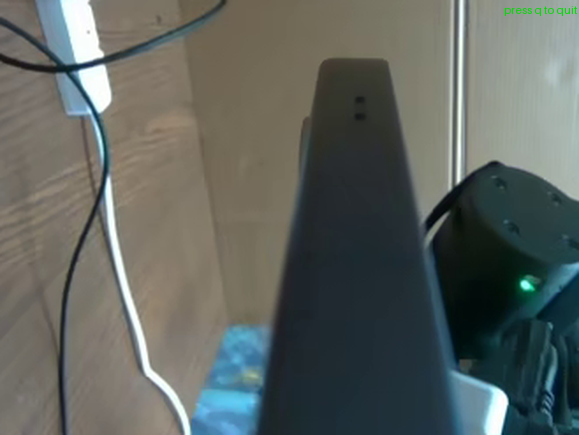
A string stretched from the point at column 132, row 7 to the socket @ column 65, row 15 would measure 22.9cm.
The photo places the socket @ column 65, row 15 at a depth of 50.7cm.
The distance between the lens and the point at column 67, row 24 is 51.0cm.
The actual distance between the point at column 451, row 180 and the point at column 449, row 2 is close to 28.1cm.
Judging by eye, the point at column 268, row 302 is 107.3cm from the camera.
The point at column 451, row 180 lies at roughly 96.5cm from the camera.
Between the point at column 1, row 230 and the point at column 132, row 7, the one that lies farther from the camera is the point at column 132, row 7.
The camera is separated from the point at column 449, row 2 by 87.2cm.
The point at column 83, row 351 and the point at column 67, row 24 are 29.3cm apart.
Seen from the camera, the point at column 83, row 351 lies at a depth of 53.9cm.
